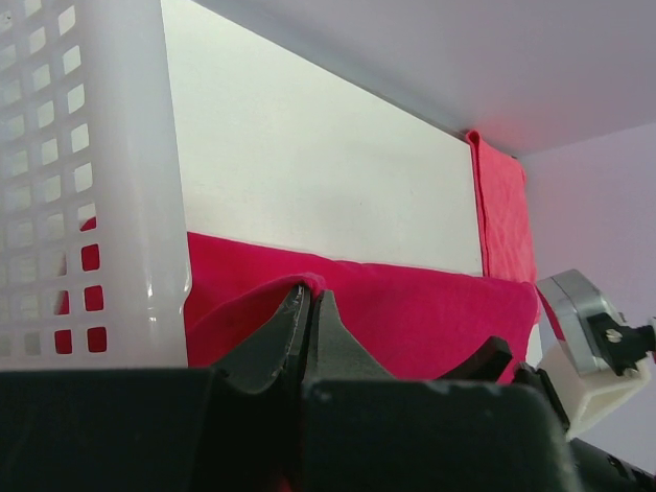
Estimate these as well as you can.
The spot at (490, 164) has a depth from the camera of 637 mm.
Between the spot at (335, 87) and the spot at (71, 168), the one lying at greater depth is the spot at (335, 87).
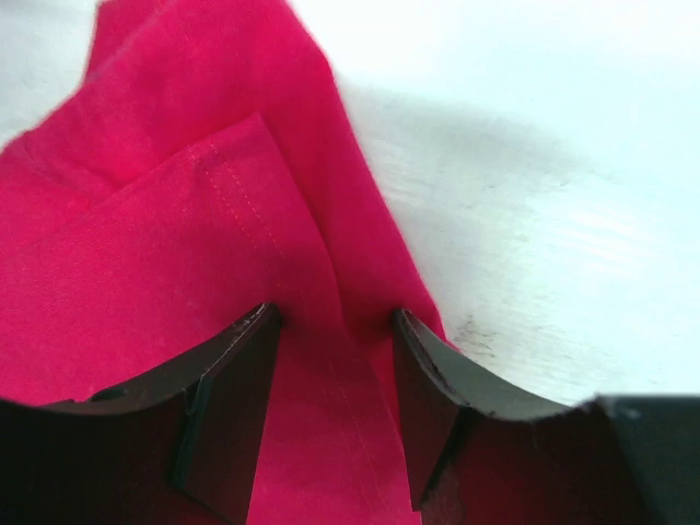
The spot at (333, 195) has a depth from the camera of 143 mm.
